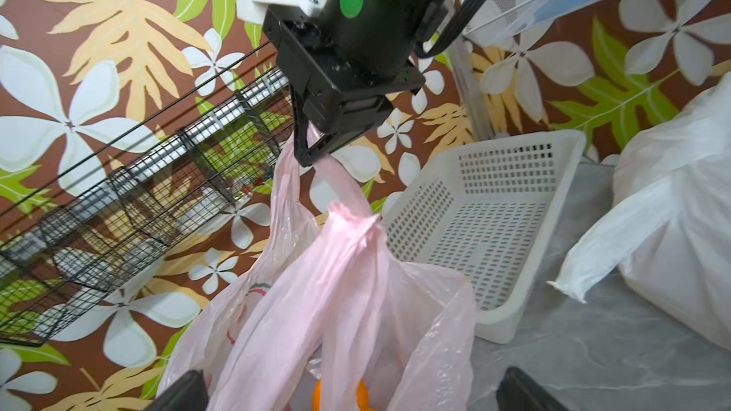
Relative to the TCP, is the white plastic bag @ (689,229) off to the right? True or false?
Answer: true
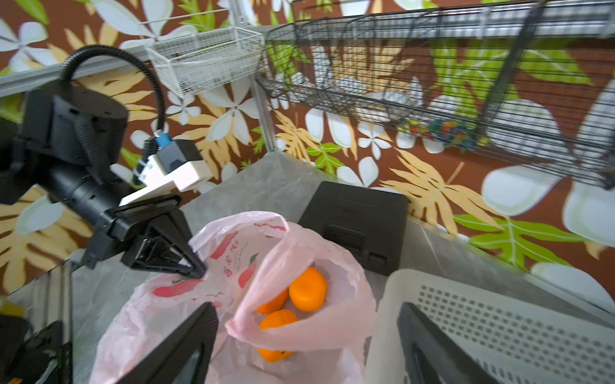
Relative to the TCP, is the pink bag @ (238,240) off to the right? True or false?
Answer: false
